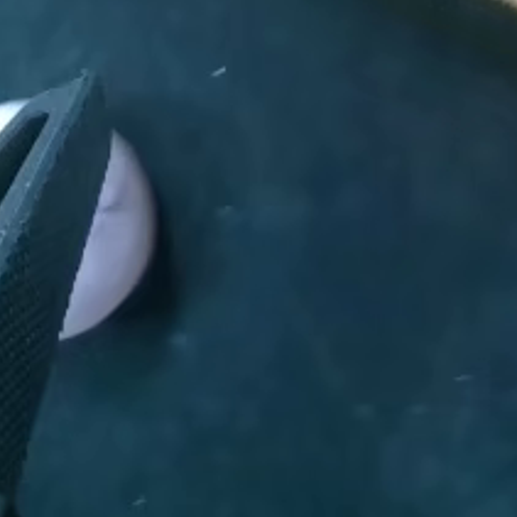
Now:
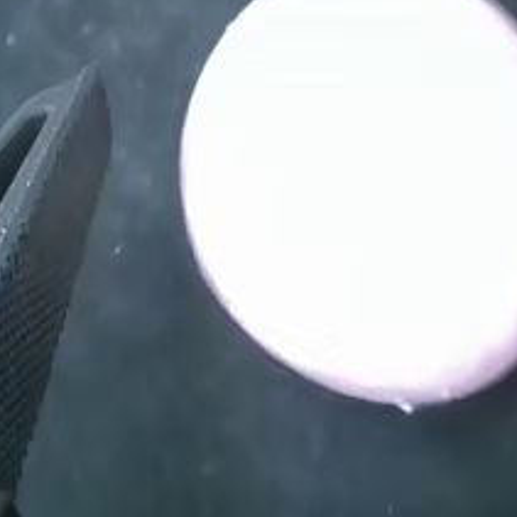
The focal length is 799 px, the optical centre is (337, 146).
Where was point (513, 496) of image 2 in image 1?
[153, 430]
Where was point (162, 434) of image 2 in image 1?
out of view
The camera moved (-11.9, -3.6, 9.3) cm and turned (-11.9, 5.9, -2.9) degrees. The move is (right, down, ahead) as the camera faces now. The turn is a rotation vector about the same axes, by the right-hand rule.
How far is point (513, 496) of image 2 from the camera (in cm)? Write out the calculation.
Same point in image 1: (153, 430)
Lens distortion: small
Corrected for the turn = (153, 430) rotated by (11.9, -5.9, 2.9) degrees = (65, 248)
Disparity in x = 65 − 513 = -448 px
Pixels from centre = 65 − 337 = -272 px
Depth = (focal length × move right − pixels from centre × move ahead) / disparity = (799 × (-11.9) − (-272) × 9.3) / (-448) = (-9508.1 − (-2529.6)) / (-448) = -6978.5 / (-448) = 15.6 cm
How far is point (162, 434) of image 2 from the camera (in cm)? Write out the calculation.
Same point in image 1: out of view, so can't triangulate
Depth by eye ≈ 15.7 cm
